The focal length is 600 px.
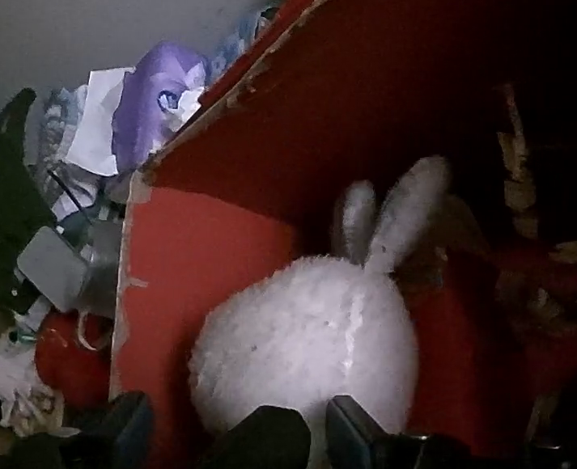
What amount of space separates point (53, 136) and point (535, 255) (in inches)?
22.33

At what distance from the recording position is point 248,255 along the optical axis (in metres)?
0.265

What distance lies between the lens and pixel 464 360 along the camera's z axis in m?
0.184

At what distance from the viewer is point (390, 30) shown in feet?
0.569

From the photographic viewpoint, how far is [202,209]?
258mm

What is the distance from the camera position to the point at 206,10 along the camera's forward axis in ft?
2.145

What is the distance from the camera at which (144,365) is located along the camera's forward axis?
0.707ft

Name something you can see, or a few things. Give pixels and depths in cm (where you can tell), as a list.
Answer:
- red box [400,1]: 16.3 cm
- white plush bunny [308,327]

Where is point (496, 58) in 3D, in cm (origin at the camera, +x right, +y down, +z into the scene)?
(6.6, -5.6, 17.8)

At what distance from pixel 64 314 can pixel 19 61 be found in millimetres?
370

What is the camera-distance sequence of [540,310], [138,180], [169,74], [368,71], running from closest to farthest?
[540,310], [368,71], [138,180], [169,74]

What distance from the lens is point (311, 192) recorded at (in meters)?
0.256

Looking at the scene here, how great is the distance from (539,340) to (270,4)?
0.566 metres

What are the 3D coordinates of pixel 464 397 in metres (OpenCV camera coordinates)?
(0.056, 0.050, 0.178)

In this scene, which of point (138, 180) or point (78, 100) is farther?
point (78, 100)

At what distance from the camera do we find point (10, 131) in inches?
24.47

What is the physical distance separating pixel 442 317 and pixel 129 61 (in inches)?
25.50

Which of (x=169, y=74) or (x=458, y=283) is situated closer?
(x=458, y=283)
